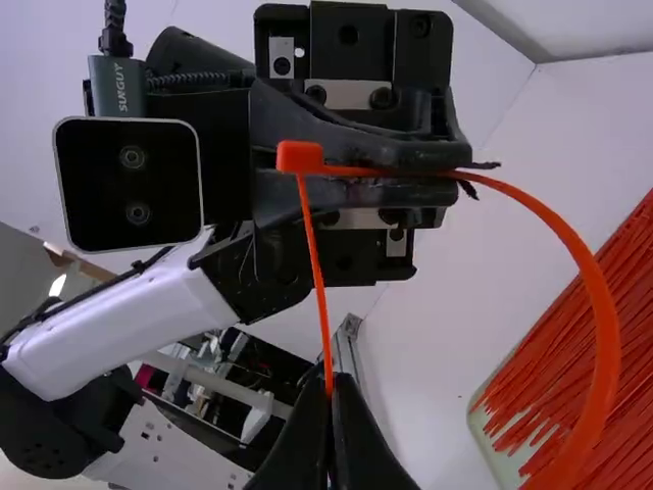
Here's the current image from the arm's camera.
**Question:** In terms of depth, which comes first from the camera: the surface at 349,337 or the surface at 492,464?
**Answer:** Weighing the surface at 349,337 against the surface at 492,464 for camera distance, the nearer is the surface at 492,464.

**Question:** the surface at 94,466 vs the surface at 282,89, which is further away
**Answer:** Depth comparison of the surface at 94,466 and the surface at 282,89: the farther is the surface at 94,466.

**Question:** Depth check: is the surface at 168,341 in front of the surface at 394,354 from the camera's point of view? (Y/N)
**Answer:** Y

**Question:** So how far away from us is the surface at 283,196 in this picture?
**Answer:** As far as I can tell, the surface at 283,196 is 4.8in from the camera.

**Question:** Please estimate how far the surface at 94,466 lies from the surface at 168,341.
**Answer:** Taking depth into account, the surface at 94,466 and the surface at 168,341 are 6.2in apart.

